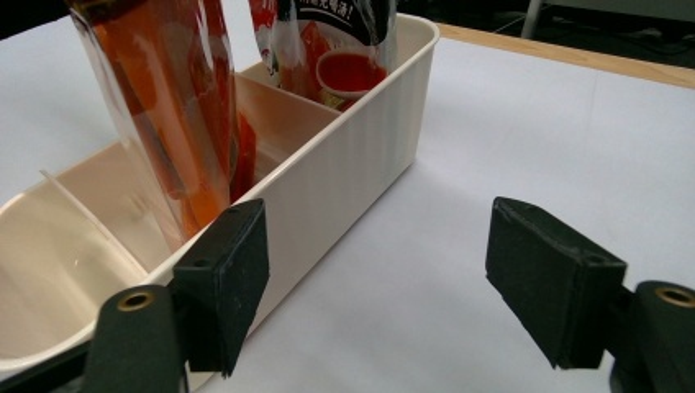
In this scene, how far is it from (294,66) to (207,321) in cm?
19.0

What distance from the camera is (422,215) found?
0.743 ft

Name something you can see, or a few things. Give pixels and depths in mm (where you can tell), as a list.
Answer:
- orange pouch (172,105)
- red pouch (328,49): 189 mm
- bin wall (328,189): 168 mm

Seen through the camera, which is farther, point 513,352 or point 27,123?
point 27,123

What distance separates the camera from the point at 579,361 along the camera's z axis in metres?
0.070

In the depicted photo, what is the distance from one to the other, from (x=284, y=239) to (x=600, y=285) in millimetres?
118

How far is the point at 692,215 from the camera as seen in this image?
8.41 inches

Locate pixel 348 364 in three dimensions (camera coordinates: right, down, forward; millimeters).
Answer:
(1, 81, 170)

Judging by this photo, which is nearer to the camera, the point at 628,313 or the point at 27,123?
the point at 628,313

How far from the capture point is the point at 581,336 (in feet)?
0.224

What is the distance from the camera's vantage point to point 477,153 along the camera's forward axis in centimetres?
26.1

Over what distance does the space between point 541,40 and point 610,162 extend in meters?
1.797

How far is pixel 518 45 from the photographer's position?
393 millimetres

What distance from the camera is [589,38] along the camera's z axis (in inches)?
66.20

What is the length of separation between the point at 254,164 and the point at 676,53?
2.038 meters

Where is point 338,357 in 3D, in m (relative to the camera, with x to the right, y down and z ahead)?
(-0.004, 0.079, 0.173)

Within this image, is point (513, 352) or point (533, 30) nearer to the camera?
point (513, 352)

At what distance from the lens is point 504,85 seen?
0.317 m
